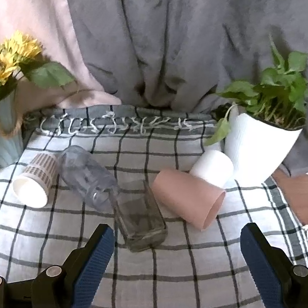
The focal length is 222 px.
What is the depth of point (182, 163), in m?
0.456
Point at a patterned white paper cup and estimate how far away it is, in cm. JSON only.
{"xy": [36, 181], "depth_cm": 30.3}
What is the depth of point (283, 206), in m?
0.395
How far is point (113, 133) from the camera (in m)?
0.494
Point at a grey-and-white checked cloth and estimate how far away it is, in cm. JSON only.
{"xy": [174, 281], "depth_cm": 28.4}
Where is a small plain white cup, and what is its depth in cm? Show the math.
Location: (212, 168)
Opposite edges: (198, 159), (232, 175)
Span in the image = √((232 − 198)² + (175 − 159)²) = 38 px
Physical span ≈ 6.8 cm
Depth = focal length × physical span ÷ span in the image = 222 × 6.8 ÷ 38 = 39.7 cm
